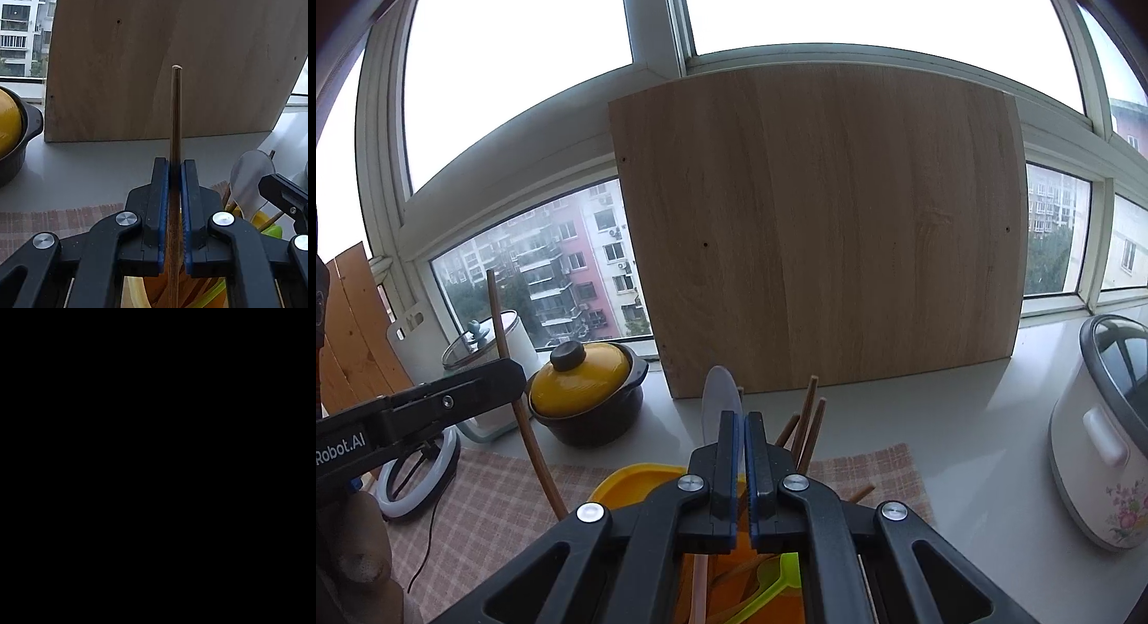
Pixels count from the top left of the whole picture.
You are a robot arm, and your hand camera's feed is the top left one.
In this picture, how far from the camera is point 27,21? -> roughly 38.8 centimetres
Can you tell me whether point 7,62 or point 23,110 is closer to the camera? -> point 23,110
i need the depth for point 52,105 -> roughly 37.1 centimetres
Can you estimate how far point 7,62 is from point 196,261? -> roughly 49.9 centimetres
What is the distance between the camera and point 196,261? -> roughly 7.4 centimetres
